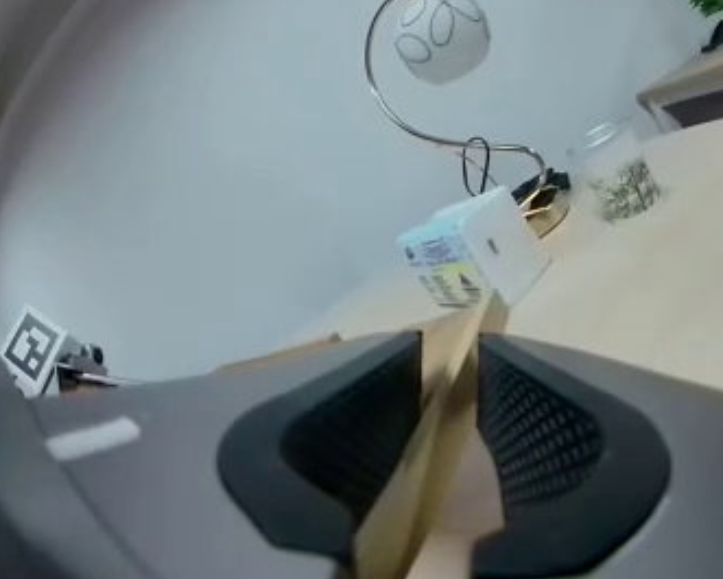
> Is the spot at pixel (470, 103) at a shallower depth than the spot at pixel (304, 204)? Reply YES or NO.
YES
> Let me know the depth of the spot at pixel (671, 282). (Unit: centimeters)
15.0cm
> Estimate the camera's range to the spot at pixel (210, 92). (Unit: centimeters)
117.5cm
